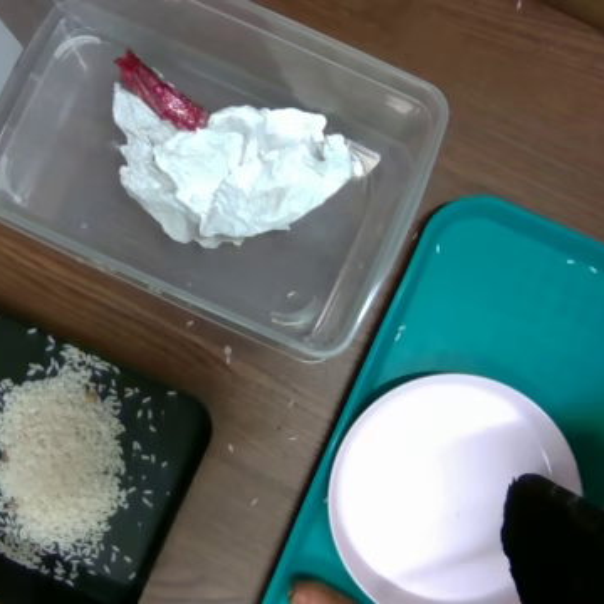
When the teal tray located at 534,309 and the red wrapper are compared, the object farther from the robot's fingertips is the teal tray.
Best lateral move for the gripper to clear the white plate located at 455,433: left.
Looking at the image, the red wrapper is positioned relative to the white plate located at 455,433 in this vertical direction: up.
